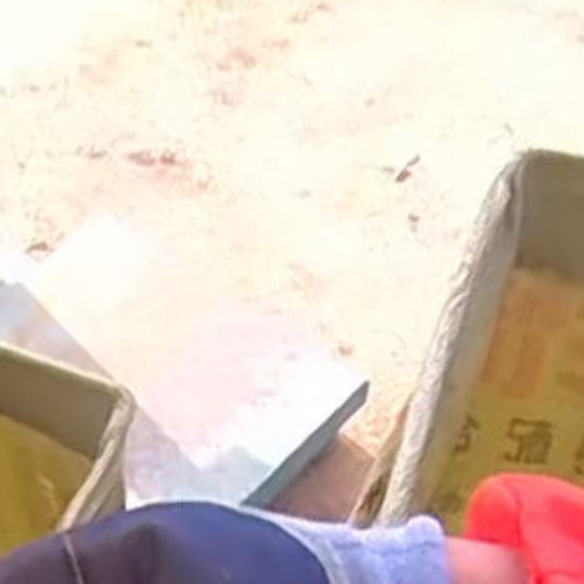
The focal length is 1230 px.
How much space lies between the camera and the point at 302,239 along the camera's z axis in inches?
75.37

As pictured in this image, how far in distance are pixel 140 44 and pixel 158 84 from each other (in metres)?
0.113

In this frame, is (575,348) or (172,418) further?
(172,418)

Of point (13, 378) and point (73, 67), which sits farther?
point (73, 67)

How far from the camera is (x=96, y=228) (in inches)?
73.21

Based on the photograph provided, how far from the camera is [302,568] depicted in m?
0.369

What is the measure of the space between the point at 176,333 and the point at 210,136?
22.59 inches

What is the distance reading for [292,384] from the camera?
5.034 ft

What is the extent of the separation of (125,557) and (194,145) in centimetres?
172.8

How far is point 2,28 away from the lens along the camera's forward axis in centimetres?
218.2

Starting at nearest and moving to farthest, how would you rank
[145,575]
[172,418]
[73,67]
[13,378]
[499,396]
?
[145,575]
[13,378]
[499,396]
[172,418]
[73,67]

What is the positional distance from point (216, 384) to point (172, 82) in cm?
82.5

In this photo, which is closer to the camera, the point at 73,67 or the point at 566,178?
the point at 566,178

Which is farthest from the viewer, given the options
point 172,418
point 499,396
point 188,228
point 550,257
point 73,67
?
point 73,67

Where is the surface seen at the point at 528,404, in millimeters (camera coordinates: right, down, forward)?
(163, 78, 863)

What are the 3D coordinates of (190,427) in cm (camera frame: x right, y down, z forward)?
(-12.0, 16.0, 145.0)

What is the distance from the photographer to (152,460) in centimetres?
142.2

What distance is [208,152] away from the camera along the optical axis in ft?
6.717

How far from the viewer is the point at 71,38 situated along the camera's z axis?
7.216 feet

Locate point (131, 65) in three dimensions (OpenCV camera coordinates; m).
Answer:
(-0.283, -0.396, 2.165)

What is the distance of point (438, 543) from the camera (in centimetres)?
37.1

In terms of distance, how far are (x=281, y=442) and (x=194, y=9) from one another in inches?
42.87

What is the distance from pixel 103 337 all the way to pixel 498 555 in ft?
4.145
